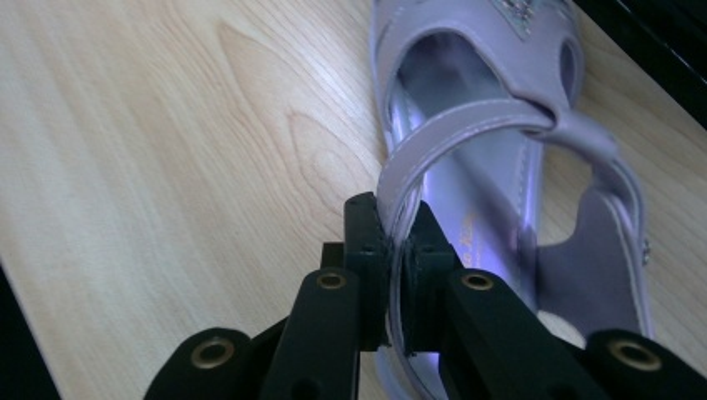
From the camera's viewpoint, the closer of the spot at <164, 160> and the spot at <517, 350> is the spot at <517, 350>.
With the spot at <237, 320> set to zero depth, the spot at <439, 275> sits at -58 mm.
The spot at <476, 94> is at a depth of 138 mm.
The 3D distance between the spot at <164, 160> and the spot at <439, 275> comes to 126 mm.
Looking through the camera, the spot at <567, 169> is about 128 mm away.
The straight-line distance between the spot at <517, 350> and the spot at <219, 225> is 120 mm.
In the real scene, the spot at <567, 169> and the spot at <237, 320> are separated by 132 mm, point to point.
